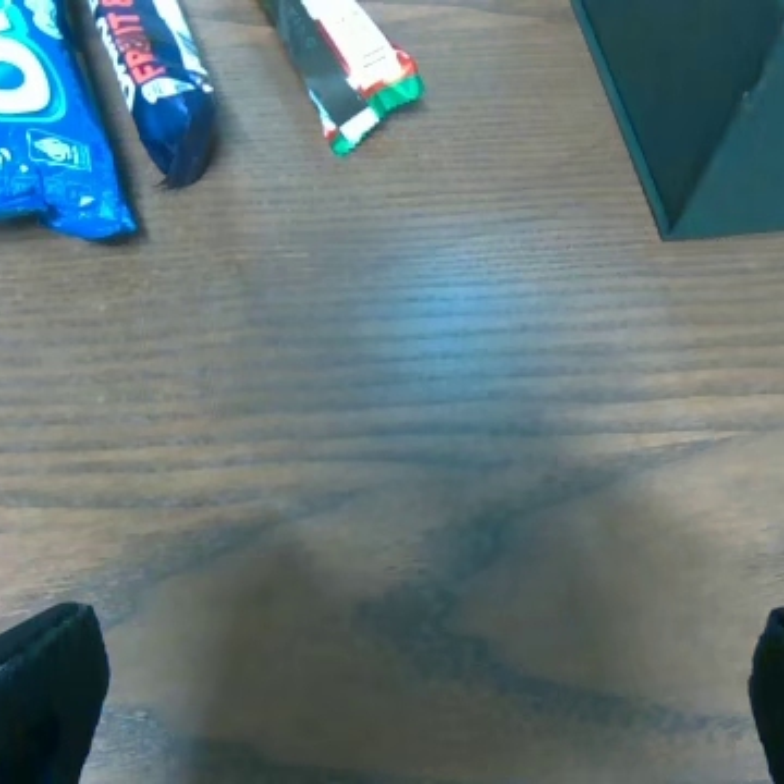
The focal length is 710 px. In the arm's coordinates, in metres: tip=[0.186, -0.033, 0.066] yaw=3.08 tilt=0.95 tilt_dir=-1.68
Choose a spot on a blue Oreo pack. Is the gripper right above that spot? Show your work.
Blue Oreo pack: pixel (9, 144)
Where the gripper would land: (397, 696)
Gap right in the picture ≈ -0.112 m
Gap up in the picture ≈ 0.136 m
Picture right, in the arm's axes = (cos(yaw), sin(yaw)) = (cos(3.08), sin(3.08)) = (-0.998, 0.062)
Picture up, in the arm's axes = (-sin(yaw), cos(yaw)) = (-0.062, -0.998)
Move = gap right · picture right + gap up · picture up = -0.112 · (-0.998, 0.062) + 0.136 · (-0.062, -0.998) = (0.103, -0.143) m
Target = tip + move = (0.186, -0.033) + (0.103, -0.143) = (0.289, -0.176) m
Distance to move = √(0.103² + (-0.143)²) = 0.176 m
Lined up (within 0.02 m)? 0.176 ≥ 0.02, so no
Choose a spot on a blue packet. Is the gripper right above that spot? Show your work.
Blue packet: pixel (144, 33)
Where the gripper would land: (397, 696)
Gap right in the picture ≈ -0.084 m
Gap up in the picture ≈ 0.186 m
Picture right, in the arm's axes = (cos(yaw), sin(yaw)) = (cos(3.08), sin(3.08)) = (-0.998, 0.062)
Picture up, in the arm's axes = (-sin(yaw), cos(yaw)) = (-0.062, -0.998)
Move = gap right · picture right + gap up · picture up = -0.084 · (-0.998, 0.062) + 0.186 · (-0.062, -0.998) = (0.072, -0.191) m
Target = tip + move = (0.186, -0.033) + (0.072, -0.191) = (0.258, -0.224) m
Distance to move = √(0.072² + (-0.191)²) = 0.204 m
Lined up (within 0.02 m)? 0.204 ≥ 0.02, so no
